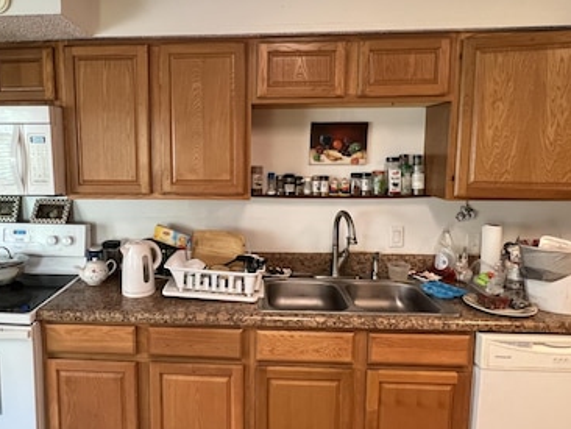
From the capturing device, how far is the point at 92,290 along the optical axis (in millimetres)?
1944

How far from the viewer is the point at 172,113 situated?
1.96m

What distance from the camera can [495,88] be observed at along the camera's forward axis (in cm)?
198

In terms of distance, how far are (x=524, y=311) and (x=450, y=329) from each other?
0.33m

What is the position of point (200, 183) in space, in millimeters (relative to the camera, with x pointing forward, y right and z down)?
(2028, -436, -159)

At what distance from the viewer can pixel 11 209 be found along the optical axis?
2.18m

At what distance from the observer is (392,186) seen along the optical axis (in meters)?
2.34

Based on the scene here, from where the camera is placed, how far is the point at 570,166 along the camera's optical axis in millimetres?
2044

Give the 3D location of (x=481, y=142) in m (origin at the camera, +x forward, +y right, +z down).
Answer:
(2.02, 0.87, -0.33)

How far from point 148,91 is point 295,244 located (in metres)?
1.15

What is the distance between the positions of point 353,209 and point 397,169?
32 centimetres

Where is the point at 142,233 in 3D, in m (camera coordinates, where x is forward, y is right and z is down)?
(2.31, -0.84, 0.10)

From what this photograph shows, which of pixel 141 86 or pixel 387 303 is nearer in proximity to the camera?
pixel 141 86

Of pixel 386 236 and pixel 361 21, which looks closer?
pixel 361 21

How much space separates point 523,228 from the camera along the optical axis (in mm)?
2475

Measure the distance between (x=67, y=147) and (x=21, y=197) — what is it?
1.79 feet

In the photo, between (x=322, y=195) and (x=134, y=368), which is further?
(x=322, y=195)

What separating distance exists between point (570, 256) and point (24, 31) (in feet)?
8.38

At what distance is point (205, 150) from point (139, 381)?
43.1 inches

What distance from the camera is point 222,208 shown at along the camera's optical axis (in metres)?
2.34

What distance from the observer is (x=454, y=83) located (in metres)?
2.00
